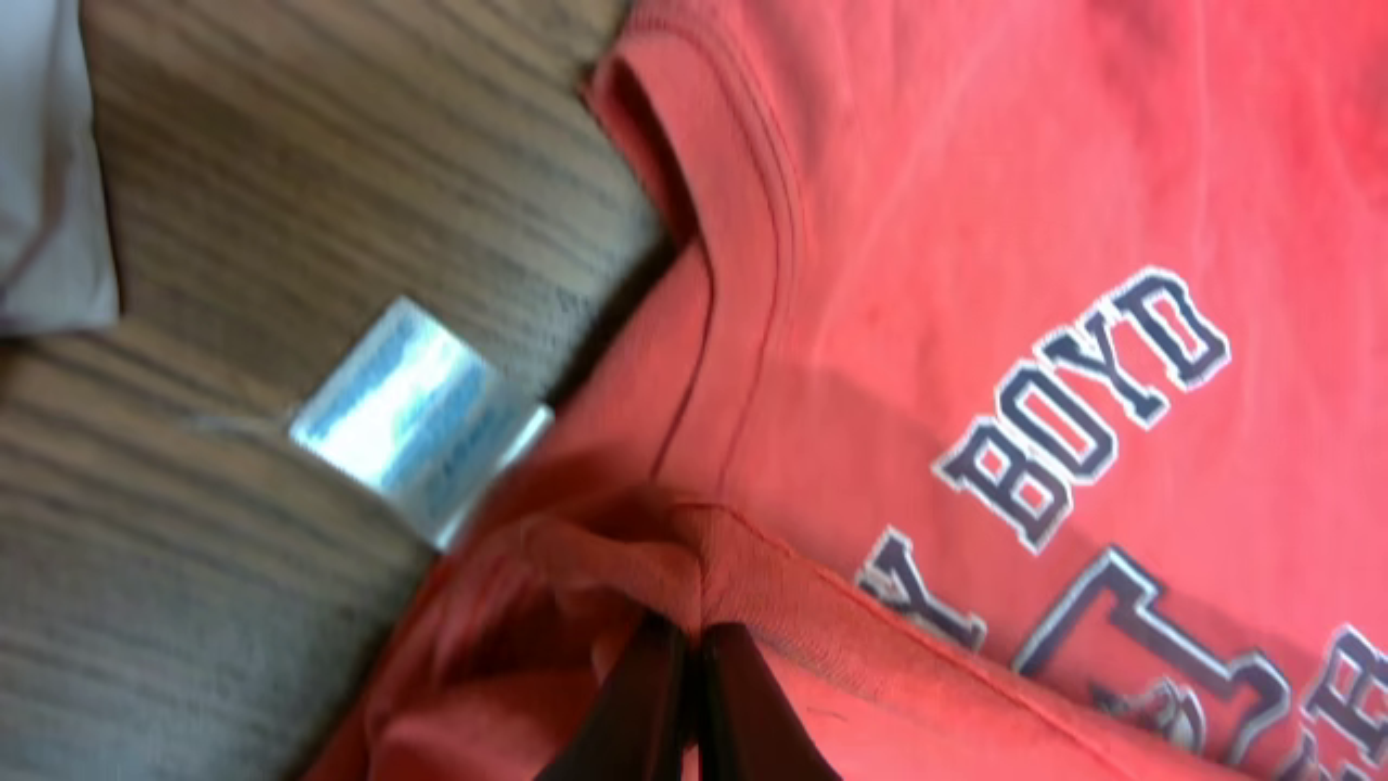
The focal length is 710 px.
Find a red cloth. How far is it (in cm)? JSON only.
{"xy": [990, 376], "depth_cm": 17.2}
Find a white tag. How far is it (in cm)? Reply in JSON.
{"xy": [417, 419], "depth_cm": 13.4}
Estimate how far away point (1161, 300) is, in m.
0.19
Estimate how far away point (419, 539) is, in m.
0.14
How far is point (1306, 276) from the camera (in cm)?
20.9
